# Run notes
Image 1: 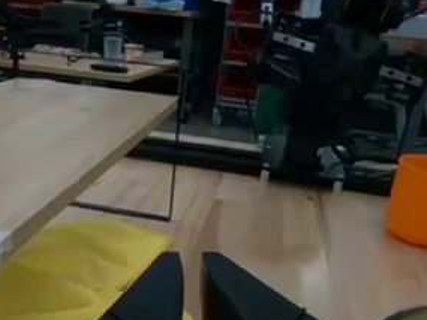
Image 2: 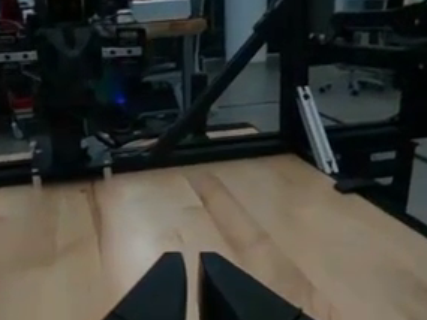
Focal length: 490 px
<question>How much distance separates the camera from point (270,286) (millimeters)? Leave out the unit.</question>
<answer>449</answer>
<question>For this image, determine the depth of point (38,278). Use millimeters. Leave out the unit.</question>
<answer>462</answer>
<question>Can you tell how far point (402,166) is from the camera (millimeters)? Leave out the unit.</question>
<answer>879</answer>
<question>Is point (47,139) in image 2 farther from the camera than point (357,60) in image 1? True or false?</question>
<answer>True.</answer>
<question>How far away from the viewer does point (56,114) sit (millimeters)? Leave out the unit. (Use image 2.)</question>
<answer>707</answer>
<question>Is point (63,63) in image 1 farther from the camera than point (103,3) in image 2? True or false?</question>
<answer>True.</answer>
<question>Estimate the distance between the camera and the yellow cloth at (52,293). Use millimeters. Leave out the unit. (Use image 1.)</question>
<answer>322</answer>
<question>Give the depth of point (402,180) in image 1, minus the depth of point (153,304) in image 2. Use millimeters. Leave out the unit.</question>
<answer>529</answer>
